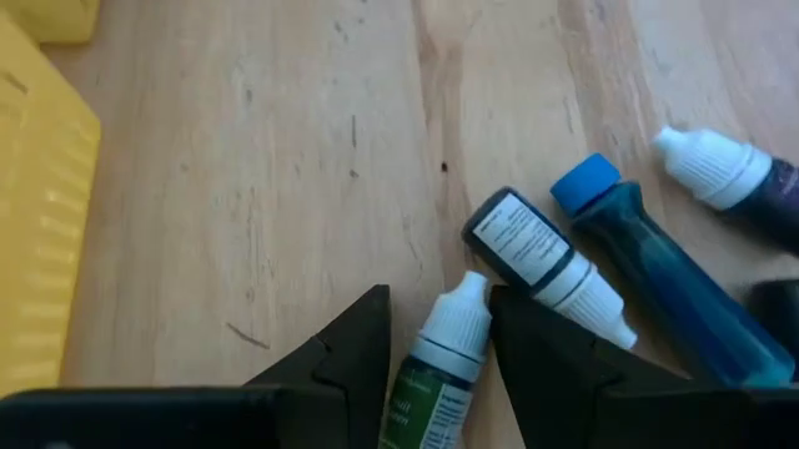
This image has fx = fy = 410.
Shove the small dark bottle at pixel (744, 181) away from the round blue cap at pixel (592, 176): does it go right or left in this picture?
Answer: right
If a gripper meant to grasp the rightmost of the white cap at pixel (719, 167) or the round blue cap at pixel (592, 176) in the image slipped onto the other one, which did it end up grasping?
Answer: the round blue cap
